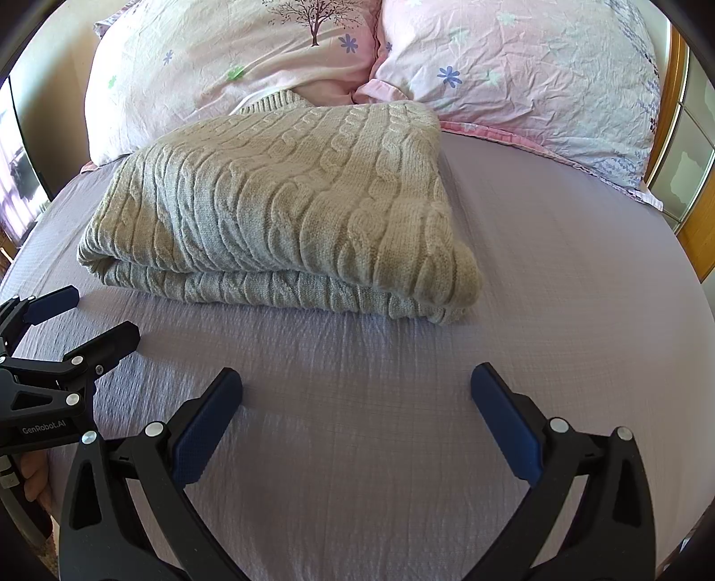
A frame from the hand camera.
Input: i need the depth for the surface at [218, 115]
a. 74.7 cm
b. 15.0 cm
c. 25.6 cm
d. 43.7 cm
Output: c
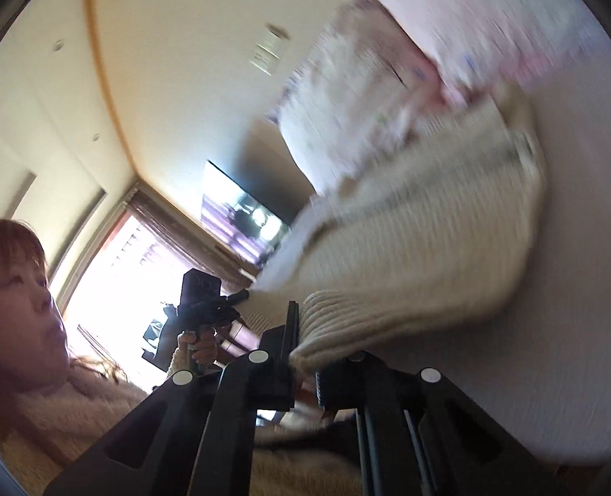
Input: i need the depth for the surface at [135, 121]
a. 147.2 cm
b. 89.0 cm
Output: a
